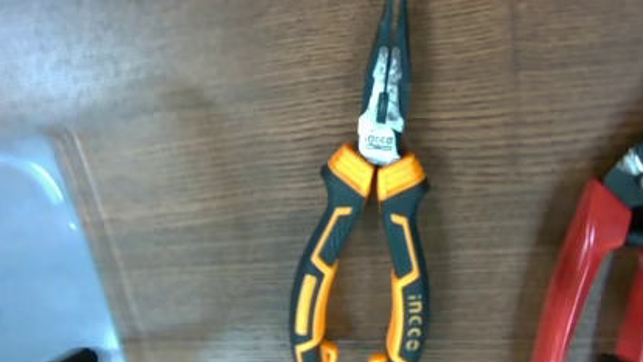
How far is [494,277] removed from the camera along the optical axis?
215 mm

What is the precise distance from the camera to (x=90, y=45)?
0.743ft

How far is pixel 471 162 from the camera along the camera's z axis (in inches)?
8.13

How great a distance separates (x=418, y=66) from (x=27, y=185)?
191 mm

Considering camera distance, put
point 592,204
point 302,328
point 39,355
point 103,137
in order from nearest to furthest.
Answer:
point 592,204 → point 302,328 → point 103,137 → point 39,355

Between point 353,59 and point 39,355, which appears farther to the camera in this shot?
point 39,355

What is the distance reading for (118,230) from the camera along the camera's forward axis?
0.798ft

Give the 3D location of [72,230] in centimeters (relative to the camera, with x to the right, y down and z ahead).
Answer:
(-12.0, 2.4, 24.8)

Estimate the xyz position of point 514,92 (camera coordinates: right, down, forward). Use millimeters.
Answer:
(77, -35, 198)

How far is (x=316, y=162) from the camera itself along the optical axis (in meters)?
0.219

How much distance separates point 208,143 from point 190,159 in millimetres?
12

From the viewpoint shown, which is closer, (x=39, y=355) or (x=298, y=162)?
(x=298, y=162)

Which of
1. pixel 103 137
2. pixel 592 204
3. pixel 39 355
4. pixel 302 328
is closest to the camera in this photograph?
pixel 592 204

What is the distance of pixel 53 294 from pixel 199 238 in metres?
0.086

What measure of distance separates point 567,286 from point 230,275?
14.7 centimetres

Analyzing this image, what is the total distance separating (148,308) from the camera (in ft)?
0.819

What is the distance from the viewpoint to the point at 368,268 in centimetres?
22.4

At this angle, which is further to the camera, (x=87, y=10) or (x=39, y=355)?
(x=39, y=355)

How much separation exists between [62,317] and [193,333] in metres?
0.069

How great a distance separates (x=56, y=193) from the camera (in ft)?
0.803

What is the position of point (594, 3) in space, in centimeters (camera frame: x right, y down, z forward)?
(10.3, -6.7, 18.6)

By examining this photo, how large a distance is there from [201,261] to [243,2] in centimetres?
11.7

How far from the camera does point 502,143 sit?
0.665 ft
